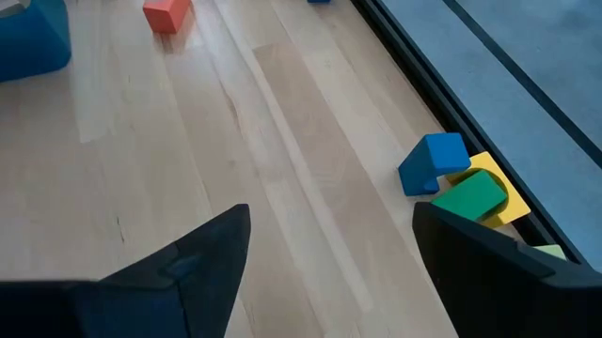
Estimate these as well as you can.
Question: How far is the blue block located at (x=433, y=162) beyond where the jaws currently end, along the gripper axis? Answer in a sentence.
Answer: The along-axis distance from the fingertips to the blue block located at (x=433, y=162) works out to 11.8 centimetres.

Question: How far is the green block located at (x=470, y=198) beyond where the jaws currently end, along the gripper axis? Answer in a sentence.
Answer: The along-axis distance from the fingertips to the green block located at (x=470, y=198) works out to 12.6 centimetres.

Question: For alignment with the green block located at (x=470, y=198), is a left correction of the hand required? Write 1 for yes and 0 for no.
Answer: 0

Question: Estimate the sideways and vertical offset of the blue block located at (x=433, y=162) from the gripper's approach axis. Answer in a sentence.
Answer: Aligning the claw with the blue block located at (x=433, y=162) in the gripper frame takes 8.9 centimetres right and 2.1 centimetres down.

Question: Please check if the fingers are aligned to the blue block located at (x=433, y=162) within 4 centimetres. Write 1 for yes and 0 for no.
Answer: 0

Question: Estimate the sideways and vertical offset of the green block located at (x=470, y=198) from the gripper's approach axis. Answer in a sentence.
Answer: The sideways and vertical offset from the gripper's axis to the green block located at (x=470, y=198) is 12.9 centimetres right and 5.5 centimetres down.

